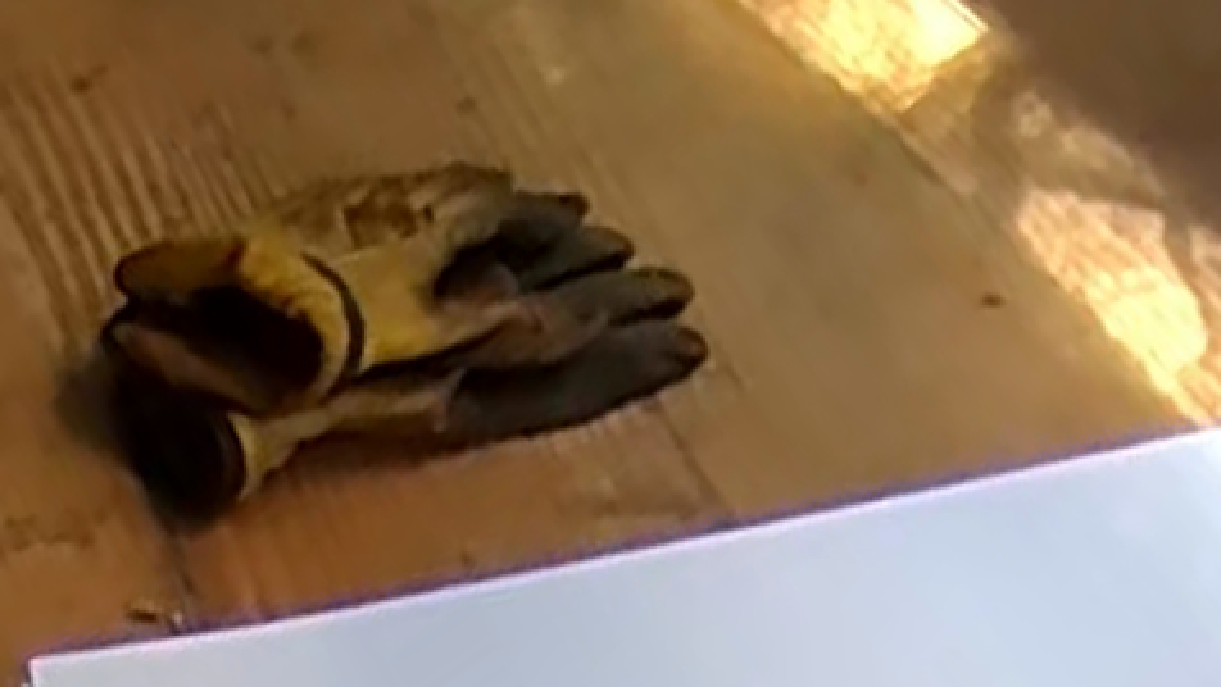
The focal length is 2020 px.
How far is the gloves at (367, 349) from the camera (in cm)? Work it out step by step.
Opposite edges: (120, 414), (678, 274)
Actual size ≈ 20.2 cm
Size in pixels = √((678 − 120)² + (414 − 274)²) = 575 px
Depth = focal length × actual size ÷ size in pixels = 2020 × 20.2 ÷ 575 = 71.0 cm
